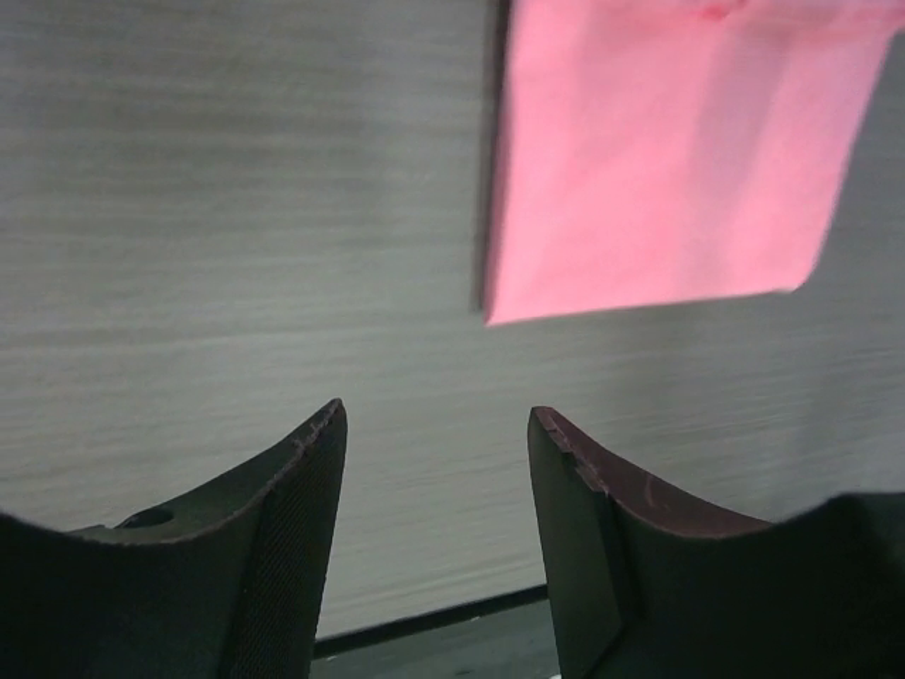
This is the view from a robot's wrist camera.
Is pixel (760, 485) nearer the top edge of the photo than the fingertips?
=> No.
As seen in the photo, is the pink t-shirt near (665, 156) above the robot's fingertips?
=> Yes.
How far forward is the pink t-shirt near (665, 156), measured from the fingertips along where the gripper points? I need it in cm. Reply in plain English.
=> Moving straight along its axis, the tool tip reaches the level of the pink t-shirt near (665, 156) after 17.0 centimetres.
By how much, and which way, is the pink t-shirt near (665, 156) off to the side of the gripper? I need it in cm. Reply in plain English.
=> To line the gripper up with the pink t-shirt near (665, 156), it needs to move 11.2 centimetres right.
